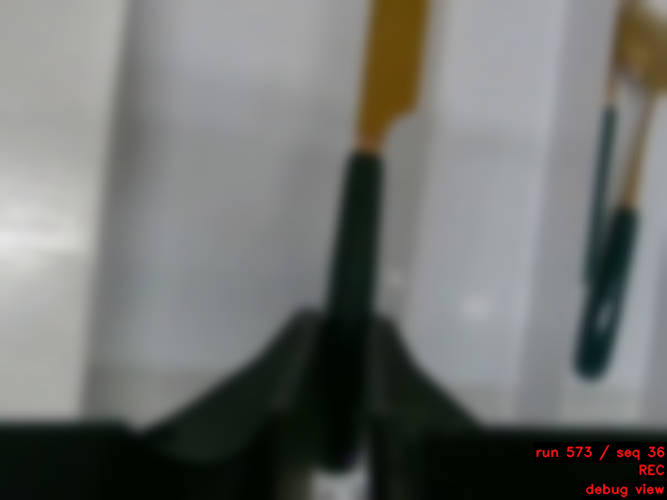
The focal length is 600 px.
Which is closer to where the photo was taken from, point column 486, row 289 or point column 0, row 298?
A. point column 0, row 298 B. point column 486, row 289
A. point column 0, row 298
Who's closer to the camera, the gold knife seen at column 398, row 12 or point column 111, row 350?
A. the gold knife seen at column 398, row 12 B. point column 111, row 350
A. the gold knife seen at column 398, row 12
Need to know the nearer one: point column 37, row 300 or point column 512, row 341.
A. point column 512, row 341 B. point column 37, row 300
B. point column 37, row 300
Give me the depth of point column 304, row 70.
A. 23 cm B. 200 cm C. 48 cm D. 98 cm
A. 23 cm
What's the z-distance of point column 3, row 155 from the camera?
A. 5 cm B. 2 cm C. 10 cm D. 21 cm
D. 21 cm
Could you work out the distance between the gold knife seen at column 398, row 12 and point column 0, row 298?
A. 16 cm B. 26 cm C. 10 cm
A. 16 cm
